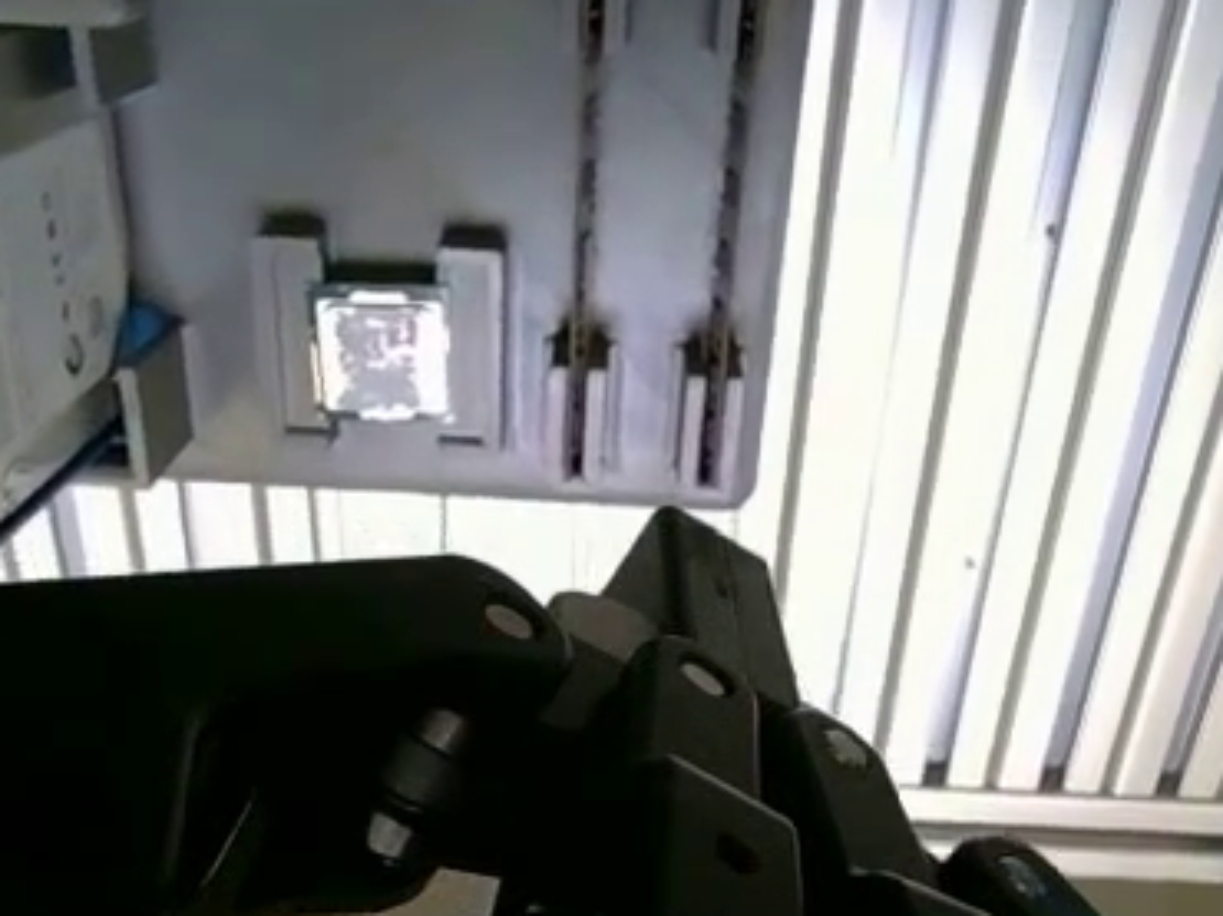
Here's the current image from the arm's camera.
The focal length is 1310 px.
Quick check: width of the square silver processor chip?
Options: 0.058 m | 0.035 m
0.035 m

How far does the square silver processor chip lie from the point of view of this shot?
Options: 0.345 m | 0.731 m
0.345 m

